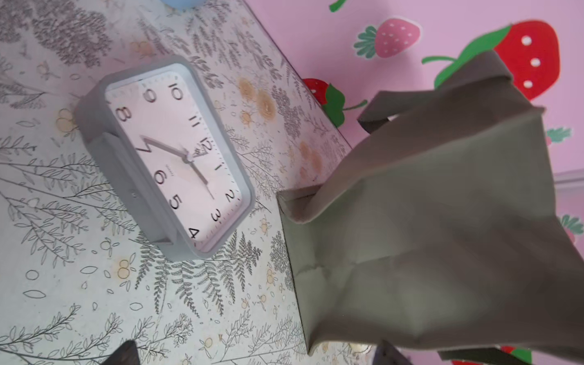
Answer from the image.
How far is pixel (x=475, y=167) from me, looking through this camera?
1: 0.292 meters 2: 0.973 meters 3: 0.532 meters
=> 1
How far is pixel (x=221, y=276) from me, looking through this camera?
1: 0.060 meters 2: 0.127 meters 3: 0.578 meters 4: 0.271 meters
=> 4
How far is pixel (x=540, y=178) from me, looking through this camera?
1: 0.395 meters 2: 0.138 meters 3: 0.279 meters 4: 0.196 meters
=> 3
